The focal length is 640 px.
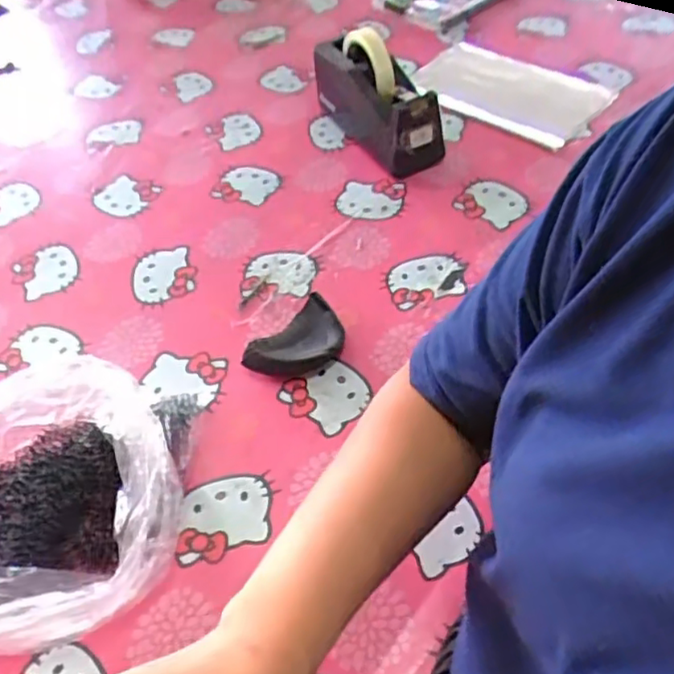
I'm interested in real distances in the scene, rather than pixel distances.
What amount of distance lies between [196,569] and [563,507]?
13.54 inches

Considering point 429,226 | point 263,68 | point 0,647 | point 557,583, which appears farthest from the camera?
point 263,68

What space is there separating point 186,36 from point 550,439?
1.043 m

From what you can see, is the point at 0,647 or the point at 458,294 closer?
the point at 0,647

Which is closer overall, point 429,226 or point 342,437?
point 342,437

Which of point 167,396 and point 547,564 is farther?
point 167,396

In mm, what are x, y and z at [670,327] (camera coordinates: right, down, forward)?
(122, -3, 234)

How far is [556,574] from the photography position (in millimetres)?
257

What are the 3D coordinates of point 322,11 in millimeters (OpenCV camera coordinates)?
(-26, -566, 1109)

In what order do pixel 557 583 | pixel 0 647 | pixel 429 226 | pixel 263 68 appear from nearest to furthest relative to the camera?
1. pixel 557 583
2. pixel 0 647
3. pixel 429 226
4. pixel 263 68

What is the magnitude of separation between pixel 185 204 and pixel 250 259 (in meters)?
0.139

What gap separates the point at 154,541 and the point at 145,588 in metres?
0.033

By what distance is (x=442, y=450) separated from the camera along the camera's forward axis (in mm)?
377

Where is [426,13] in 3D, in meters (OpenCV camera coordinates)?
(0.153, -0.551, 1.086)

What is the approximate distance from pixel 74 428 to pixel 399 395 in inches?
12.38

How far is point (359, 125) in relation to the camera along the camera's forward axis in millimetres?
850

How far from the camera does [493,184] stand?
2.521 ft

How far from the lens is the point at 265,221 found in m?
0.756

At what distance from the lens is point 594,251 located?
26.3 cm

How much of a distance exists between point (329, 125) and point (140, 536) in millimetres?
621

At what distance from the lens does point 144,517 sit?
453mm

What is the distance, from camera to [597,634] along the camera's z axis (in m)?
0.239

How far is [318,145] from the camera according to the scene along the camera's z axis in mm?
848
